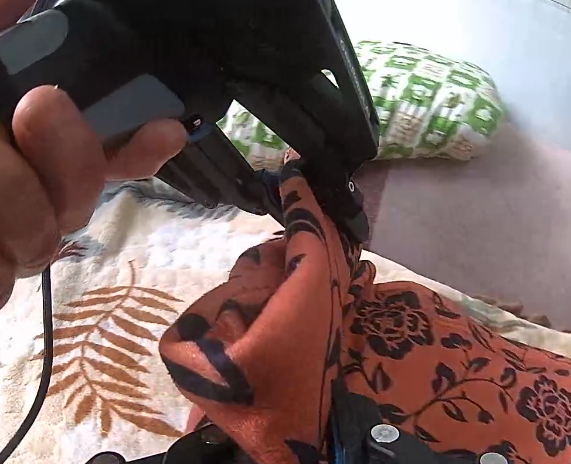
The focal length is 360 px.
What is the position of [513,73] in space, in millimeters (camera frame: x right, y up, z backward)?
(428, 316, -544)

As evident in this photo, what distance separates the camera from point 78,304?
0.290 m

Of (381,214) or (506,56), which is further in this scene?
(506,56)

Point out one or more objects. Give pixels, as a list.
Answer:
- black cable (21, 434)

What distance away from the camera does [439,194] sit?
1.381 ft

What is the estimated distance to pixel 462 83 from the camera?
1.149ft

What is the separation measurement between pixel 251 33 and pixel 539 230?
44.2 cm

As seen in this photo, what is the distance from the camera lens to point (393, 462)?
65 mm

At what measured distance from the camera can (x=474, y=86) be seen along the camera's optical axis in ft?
1.137

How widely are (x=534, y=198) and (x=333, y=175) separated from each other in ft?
1.276

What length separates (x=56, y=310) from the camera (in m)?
0.275

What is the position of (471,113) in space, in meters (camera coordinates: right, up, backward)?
(0.199, 0.133, -0.342)

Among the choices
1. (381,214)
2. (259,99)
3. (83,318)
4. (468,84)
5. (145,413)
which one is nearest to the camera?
(259,99)

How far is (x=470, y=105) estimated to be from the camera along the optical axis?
1.122ft

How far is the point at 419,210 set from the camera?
0.433 meters

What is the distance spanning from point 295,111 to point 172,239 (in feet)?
0.946

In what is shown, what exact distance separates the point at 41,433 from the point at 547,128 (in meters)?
0.843
